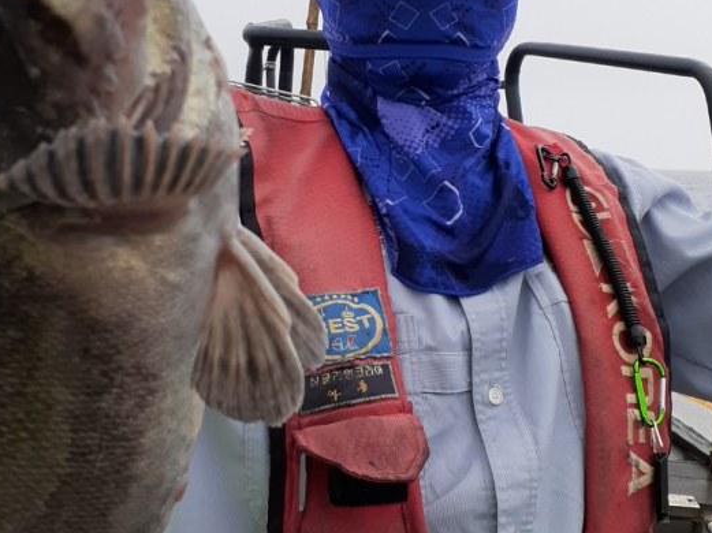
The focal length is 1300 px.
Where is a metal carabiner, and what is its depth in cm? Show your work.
Location: (644, 398)
Edge pixels: (644, 357), (659, 450)
Apparent size = √((659 - 644)² + (450 - 357)²) = 94 px
Physical size ≈ 7.4 cm
Depth = focal length × physical size / apparent size = 1300 × 7.4 / 94 = 102.3 cm
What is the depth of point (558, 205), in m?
1.082
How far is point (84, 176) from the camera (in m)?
0.675
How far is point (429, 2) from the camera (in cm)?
107.4
